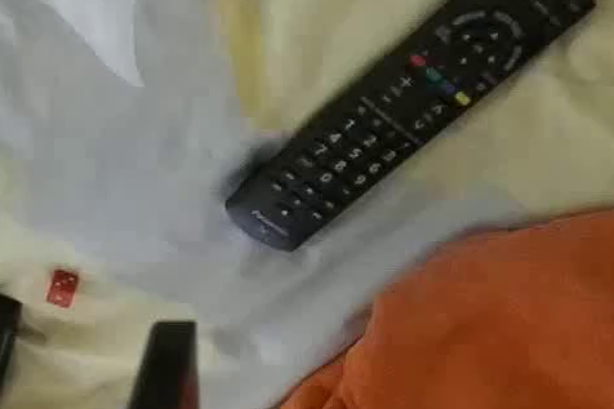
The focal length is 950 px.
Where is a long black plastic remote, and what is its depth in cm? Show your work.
Position in the image: (409, 93)
Endpoints: (379, 58), (440, 133)
Span in the image = √((440 - 379)² + (133 - 58)²) = 97 px
True span ≈ 4.9 cm
Distance from the camera = focal length × true span / span in the image = 950 × 4.9 / 97 = 48.0 cm
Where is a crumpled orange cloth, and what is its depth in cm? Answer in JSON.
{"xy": [544, 341], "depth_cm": 44.8}
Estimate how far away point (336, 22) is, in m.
0.463
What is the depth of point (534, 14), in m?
0.429
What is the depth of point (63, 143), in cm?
53.5
